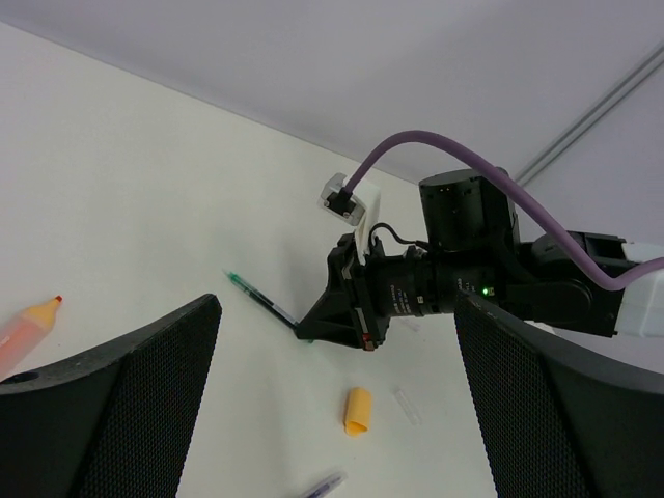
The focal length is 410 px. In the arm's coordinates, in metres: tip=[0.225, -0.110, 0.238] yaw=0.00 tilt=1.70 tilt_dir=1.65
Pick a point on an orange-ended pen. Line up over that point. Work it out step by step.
Orange-ended pen: at (31, 326)
Where the gripper would land: (158, 487)
Gap right in the picture ≈ -0.122 m
Gap up in the picture ≈ 0.083 m
Picture right, in the arm's axes = (cos(yaw), sin(yaw)) = (cos(0.00), sin(0.00)) = (1.000, 0.000)
Picture up, in the arm's axes = (-sin(yaw), cos(yaw)) = (0.000, 1.000)
Move = gap right × picture right + gap up × picture up = -0.122 × (1.000, 0.000) + 0.083 × (0.000, 1.000) = (-0.122, 0.083) m
New position = tip + move = (0.225, -0.110) + (-0.122, 0.083) = (0.103, -0.027) m
Distance to move = √((-0.122)² + 0.083²) = 0.148 m
Already lined up (within 0.02 m)? 0.148 ≥ 0.02, so no
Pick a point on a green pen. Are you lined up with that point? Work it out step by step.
Green pen: at (236, 279)
Where the gripper would land: (158, 487)
Gap right in the picture ≈ 0.016 m
Gap up in the picture ≈ 0.205 m
Picture right, in the arm's axes = (cos(yaw), sin(yaw)) = (cos(0.00), sin(0.00)) = (1.000, 0.000)
Picture up, in the arm's axes = (-sin(yaw), cos(yaw)) = (0.000, 1.000)
Move = gap right × picture right + gap up × picture up = 0.016 × (1.000, 0.000) + 0.205 × (0.000, 1.000) = (0.016, 0.205) m
New position = tip + move = (0.225, -0.110) + (0.016, 0.205) = (0.241, 0.095) m
Distance to move = √(0.016² + 0.205²) = 0.206 m
Lined up (within 0.02 m)? 0.206 ≥ 0.02, so no
